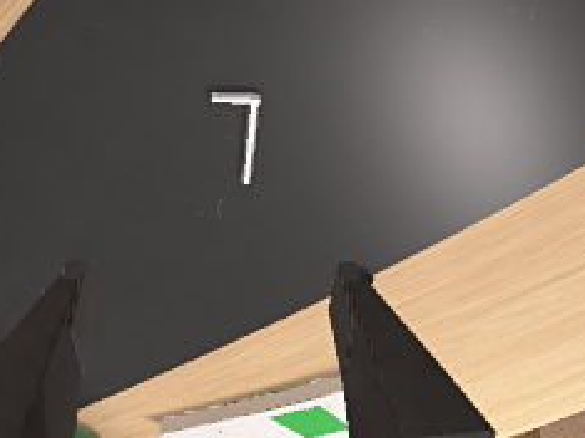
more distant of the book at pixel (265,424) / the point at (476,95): The book at pixel (265,424)
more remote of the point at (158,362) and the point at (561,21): The point at (158,362)
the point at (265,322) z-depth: 0.348 m
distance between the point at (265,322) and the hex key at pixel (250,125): 0.159 m
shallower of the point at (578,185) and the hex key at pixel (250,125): The hex key at pixel (250,125)
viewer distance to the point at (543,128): 0.240 m
